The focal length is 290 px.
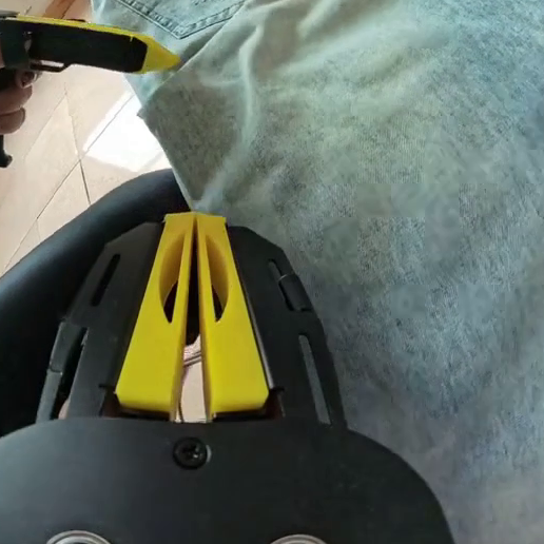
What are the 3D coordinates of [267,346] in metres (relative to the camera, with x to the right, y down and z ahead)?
(-0.001, 0.019, 0.076)

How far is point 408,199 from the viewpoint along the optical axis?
0.163 meters

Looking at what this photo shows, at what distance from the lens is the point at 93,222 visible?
236 millimetres

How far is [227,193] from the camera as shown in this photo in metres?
0.203

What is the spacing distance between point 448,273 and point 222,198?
15.3cm

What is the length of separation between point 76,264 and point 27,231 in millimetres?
2069

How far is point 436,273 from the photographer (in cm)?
15.8

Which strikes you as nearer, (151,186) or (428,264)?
(428,264)

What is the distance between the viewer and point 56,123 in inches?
58.94

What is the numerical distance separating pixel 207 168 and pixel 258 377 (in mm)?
180

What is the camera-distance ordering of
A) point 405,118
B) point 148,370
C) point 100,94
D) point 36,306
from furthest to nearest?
point 100,94 → point 36,306 → point 405,118 → point 148,370

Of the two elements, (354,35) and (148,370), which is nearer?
(148,370)

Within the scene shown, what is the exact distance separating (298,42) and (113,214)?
0.216m

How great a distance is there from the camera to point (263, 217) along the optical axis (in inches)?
7.74

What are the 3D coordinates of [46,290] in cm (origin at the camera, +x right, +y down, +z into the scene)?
(-21.2, 2.5, 22.8)

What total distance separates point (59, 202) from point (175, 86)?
1.678 meters

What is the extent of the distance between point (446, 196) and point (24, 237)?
238.3cm

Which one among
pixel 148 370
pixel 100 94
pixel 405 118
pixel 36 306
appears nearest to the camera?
pixel 148 370

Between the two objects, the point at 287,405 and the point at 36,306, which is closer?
the point at 287,405

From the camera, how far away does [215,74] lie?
0.207 metres

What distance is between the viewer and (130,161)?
1.132 m

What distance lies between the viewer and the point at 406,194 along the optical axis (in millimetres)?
163

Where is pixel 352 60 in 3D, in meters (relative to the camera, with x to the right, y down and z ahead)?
(0.064, -0.139, 0.170)
